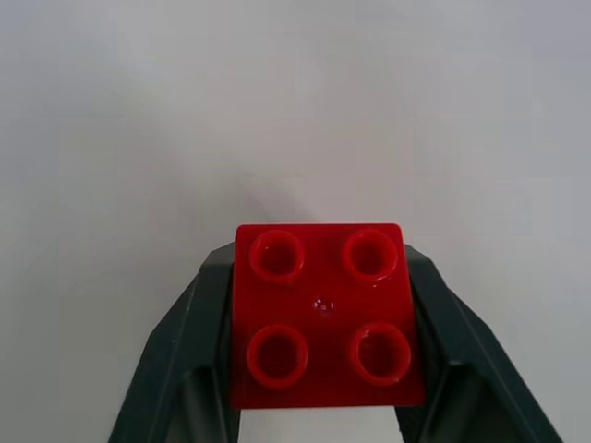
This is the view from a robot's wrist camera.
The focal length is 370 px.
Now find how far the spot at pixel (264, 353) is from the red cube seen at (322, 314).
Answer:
12 mm.
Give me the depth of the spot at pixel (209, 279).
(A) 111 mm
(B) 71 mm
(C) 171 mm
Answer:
(B) 71 mm
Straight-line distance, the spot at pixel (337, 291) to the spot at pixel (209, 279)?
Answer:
25 mm.
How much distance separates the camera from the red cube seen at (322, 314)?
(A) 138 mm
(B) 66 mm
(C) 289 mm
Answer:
(B) 66 mm
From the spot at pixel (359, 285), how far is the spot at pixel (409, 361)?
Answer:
15 mm.
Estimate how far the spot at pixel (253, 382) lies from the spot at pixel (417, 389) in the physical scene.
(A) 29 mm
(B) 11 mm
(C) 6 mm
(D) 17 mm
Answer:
(A) 29 mm
